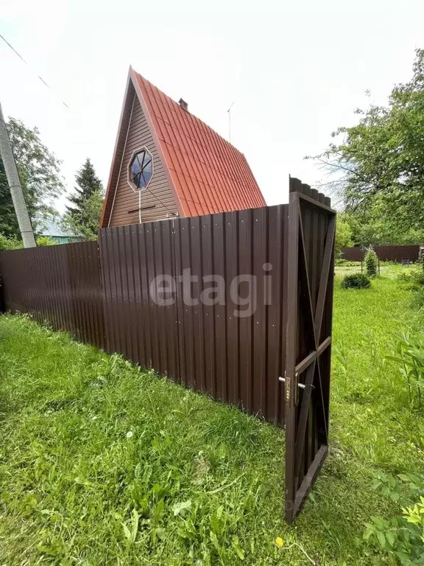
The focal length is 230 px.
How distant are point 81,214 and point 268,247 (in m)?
26.0

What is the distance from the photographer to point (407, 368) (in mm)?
2801

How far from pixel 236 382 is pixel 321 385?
34.8 inches

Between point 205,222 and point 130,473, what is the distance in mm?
2272

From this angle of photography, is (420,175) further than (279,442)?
Yes

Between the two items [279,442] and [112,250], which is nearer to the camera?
[279,442]

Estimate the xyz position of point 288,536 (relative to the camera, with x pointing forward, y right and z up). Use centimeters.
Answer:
(134, 46, -150)

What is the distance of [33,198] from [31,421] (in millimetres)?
17049

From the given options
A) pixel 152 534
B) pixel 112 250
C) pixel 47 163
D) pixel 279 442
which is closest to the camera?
pixel 152 534

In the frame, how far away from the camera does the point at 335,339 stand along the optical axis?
4.00 metres

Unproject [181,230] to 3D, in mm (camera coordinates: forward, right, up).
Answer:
(2643, -358, 617)

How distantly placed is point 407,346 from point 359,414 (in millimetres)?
834

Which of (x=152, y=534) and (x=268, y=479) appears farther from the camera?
(x=268, y=479)

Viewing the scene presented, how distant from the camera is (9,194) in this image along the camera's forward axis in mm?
12156

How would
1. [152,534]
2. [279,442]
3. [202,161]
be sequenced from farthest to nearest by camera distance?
[202,161] → [279,442] → [152,534]

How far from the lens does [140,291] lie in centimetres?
319

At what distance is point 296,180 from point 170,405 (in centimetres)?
246

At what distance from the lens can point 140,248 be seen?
3.10m

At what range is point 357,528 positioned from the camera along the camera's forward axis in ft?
4.50

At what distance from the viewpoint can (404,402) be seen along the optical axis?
93.4 inches

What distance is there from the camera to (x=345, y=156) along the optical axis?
813 cm

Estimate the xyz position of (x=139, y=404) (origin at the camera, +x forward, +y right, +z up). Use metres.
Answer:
(2.48, -0.80, -1.34)

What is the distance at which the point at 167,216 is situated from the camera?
704 cm
